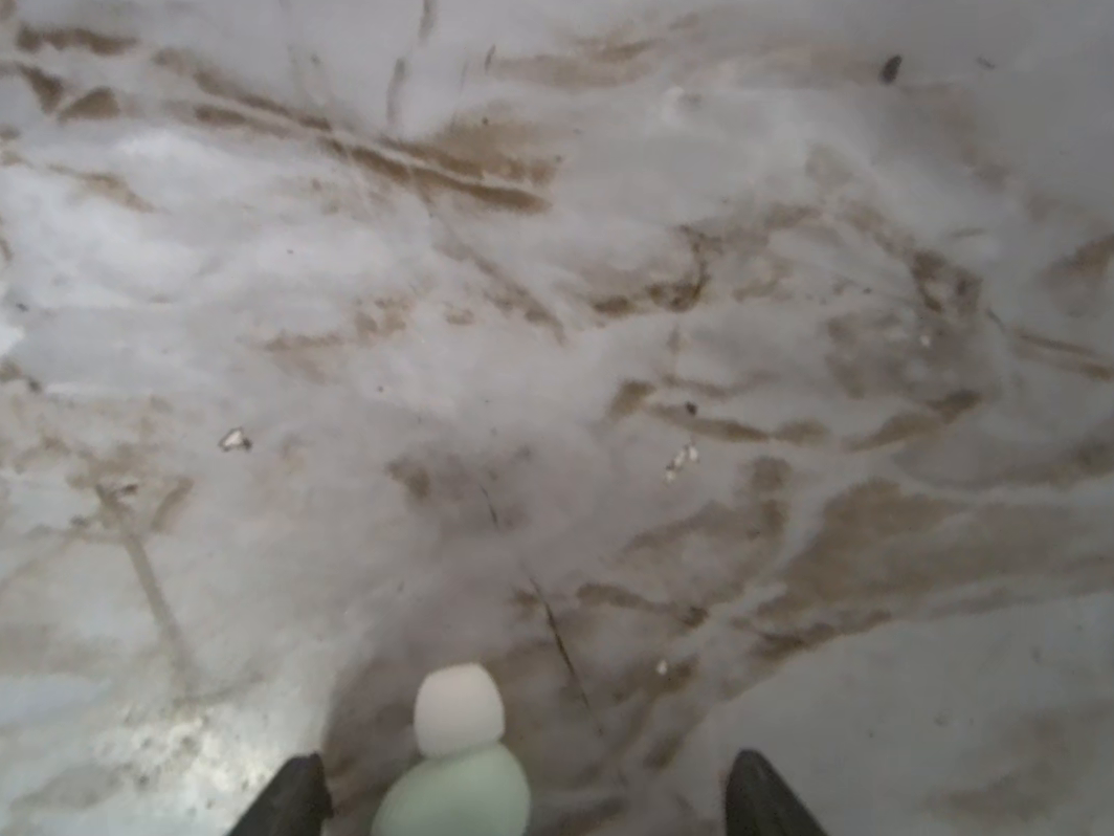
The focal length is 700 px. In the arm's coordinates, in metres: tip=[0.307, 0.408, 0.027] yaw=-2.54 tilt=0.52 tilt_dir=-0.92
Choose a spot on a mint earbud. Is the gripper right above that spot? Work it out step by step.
Mint earbud: at (450, 819)
Where the gripper would land: (520, 784)
Offset right in the image ~ -0.009 m
Offset up in the image ~ -0.003 m
Image right, in the arm's axes = (cos(yaw), sin(yaw)) = (cos(-2.54), sin(-2.54)) = (-0.824, -0.566)
Image up, in the arm's axes = (-sin(yaw), cos(yaw)) = (0.566, -0.824)
Move = offset right * image right + offset up * image up = -0.009 * (-0.824, -0.566) + (-0.003) * (0.566, -0.824) = (0.006, 0.008) m
Target = tip + move = (0.307, 0.408) + (0.006, 0.008) = (0.313, 0.416) m
Length of the move = sqrt(0.006**2 + 0.008**2) = 0.010 m
Lined up (within 0.02 m)? 0.010 < 0.02, so yes
